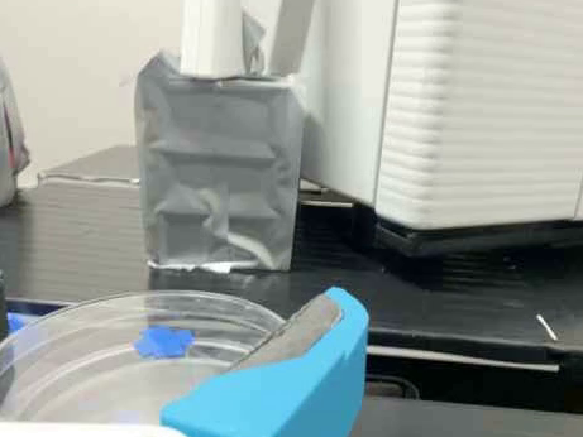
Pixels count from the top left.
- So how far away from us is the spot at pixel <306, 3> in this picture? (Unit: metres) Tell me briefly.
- Close to 0.393 meters.
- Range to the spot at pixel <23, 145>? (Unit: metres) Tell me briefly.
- Looks like 0.496 meters.
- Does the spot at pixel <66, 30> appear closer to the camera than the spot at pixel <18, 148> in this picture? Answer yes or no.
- no
